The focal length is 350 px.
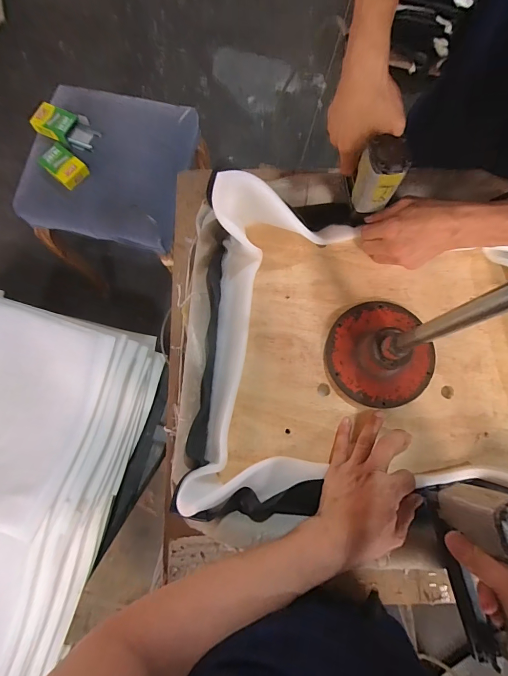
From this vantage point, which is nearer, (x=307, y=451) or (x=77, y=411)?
(x=307, y=451)

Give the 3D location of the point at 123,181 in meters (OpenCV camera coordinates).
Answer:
(-0.354, -0.426, 0.960)

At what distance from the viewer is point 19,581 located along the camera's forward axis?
948 mm

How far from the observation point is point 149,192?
3.113ft

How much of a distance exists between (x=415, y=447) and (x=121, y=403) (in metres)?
0.953

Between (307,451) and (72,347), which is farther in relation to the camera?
(72,347)

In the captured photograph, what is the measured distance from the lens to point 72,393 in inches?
42.75

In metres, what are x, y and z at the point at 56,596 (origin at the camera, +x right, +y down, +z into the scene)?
(-0.578, 0.757, 1.037)

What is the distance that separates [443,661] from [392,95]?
1.720 m

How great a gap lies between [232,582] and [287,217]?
1.407 feet

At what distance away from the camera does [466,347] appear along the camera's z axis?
50.0cm

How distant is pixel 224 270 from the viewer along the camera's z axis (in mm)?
516

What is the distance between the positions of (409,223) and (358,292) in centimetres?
11.2

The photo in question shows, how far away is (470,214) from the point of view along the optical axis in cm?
43.8

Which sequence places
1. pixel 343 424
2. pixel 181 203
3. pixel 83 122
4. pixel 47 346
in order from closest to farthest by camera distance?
1. pixel 343 424
2. pixel 181 203
3. pixel 83 122
4. pixel 47 346

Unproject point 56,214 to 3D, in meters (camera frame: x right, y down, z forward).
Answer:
(-0.565, -0.353, 1.015)

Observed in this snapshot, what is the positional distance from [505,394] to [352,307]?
0.799ft

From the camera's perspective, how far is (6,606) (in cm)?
93.8

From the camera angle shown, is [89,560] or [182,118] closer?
[182,118]

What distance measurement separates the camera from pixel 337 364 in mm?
486

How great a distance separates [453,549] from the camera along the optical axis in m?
0.353

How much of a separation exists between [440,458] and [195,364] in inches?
13.70

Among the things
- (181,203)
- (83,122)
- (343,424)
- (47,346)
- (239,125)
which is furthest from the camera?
(239,125)
